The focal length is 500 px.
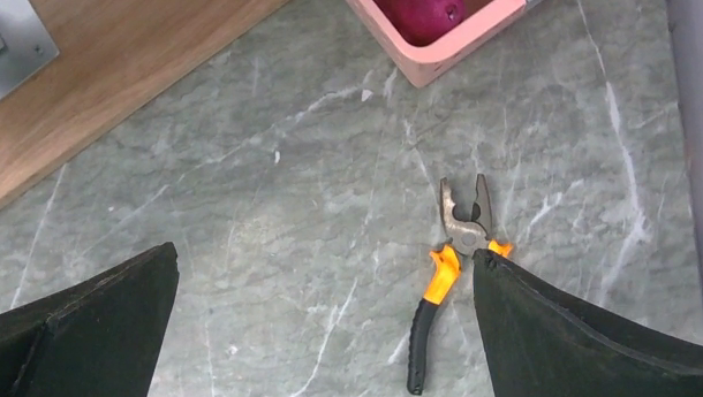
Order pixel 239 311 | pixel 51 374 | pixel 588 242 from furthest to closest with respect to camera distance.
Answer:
1. pixel 239 311
2. pixel 588 242
3. pixel 51 374

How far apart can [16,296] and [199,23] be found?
24.2cm

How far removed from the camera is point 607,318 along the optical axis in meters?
0.091

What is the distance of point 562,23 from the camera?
32.8cm

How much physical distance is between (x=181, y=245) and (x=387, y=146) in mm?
160

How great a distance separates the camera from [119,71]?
0.353 metres

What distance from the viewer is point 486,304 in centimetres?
13.3

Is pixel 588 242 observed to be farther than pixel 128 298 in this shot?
Yes

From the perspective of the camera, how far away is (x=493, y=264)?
5.04 inches

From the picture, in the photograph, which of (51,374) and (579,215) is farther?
(579,215)

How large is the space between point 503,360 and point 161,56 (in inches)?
12.52

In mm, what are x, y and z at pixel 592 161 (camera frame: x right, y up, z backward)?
(153, 23, -319)

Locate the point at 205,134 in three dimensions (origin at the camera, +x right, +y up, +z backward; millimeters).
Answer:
(-104, 46, -354)

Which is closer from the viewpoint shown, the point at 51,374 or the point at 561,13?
the point at 51,374

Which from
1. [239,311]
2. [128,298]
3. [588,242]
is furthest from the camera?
[239,311]

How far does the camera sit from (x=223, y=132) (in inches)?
13.87

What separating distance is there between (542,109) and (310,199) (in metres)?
0.163

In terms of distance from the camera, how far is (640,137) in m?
0.316

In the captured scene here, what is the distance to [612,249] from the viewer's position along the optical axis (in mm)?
313

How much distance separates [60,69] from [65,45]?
0.018 meters

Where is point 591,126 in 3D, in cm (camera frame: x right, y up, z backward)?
(15.3, 4.6, -32.0)

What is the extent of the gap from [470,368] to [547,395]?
0.779ft

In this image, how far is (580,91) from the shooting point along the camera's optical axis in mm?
323
